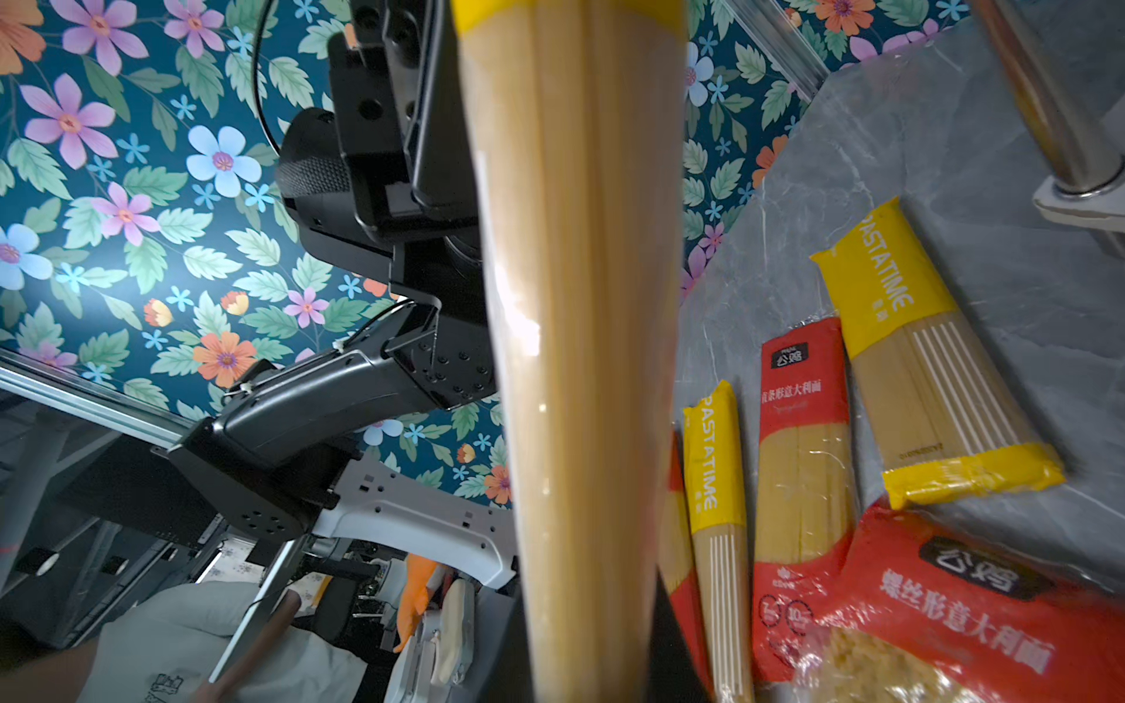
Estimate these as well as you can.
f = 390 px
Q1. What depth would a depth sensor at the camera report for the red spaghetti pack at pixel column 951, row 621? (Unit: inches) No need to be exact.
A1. ~8 inches

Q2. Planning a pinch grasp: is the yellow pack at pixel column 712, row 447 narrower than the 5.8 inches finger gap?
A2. yep

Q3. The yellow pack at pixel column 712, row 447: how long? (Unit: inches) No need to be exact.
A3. ~5 inches

